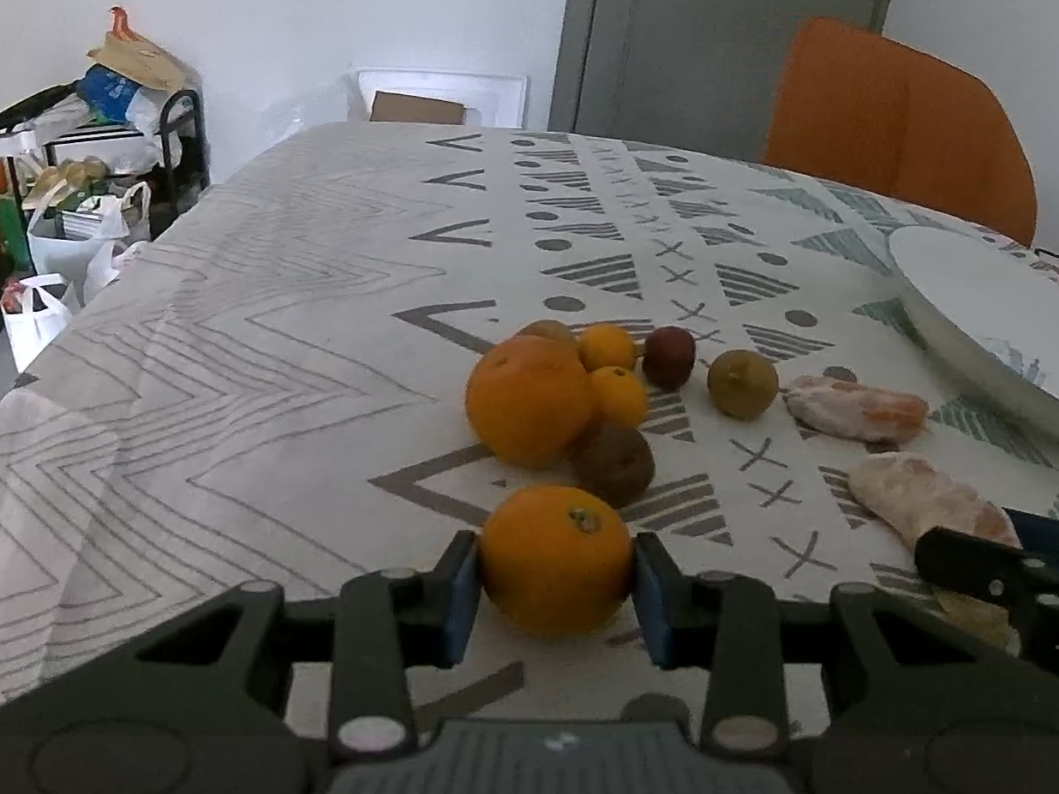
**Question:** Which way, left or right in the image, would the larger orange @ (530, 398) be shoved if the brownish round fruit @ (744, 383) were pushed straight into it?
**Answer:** Left

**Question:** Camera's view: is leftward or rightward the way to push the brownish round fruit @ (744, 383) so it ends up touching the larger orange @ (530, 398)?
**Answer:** Leftward

